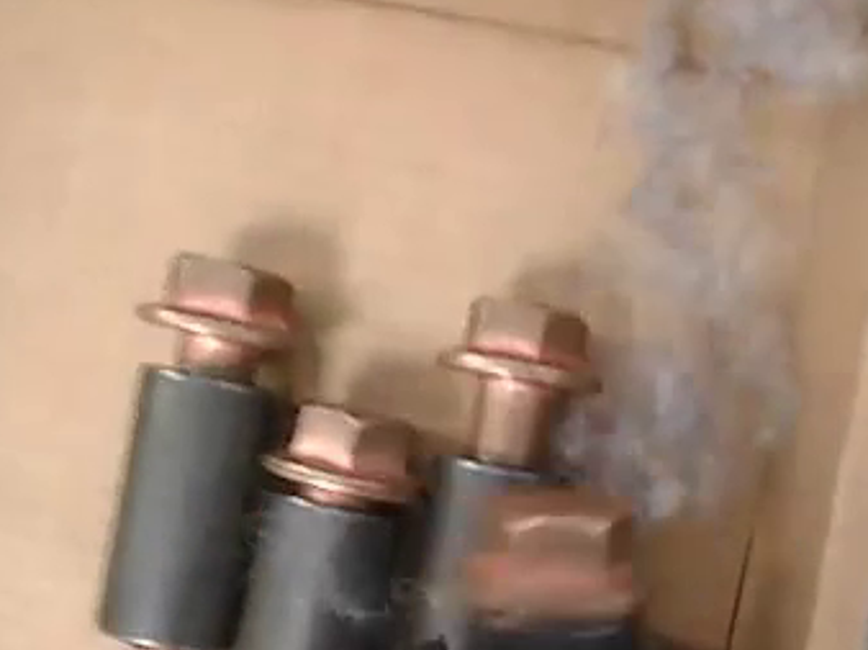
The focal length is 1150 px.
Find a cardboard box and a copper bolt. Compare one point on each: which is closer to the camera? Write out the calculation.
Cardboard box: at (11, 91), depth ≈ 16.7 cm
Copper bolt: at (525, 353), depth ≈ 14.5 cm
Depths: 14.5 < 16.7
Closer to the camera: copper bolt
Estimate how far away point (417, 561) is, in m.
0.150
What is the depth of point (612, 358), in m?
0.157
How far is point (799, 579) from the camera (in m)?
0.128
